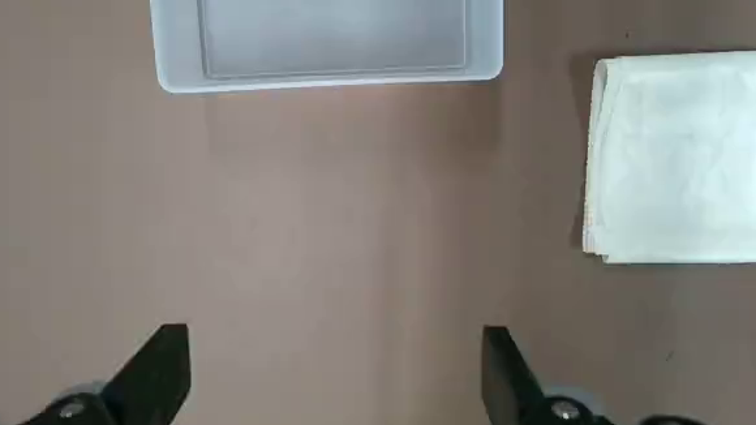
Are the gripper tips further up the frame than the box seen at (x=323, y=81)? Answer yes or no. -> no
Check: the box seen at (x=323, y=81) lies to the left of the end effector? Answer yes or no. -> yes
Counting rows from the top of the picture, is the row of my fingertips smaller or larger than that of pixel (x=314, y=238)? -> larger
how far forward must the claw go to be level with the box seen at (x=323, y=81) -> 0.333 m
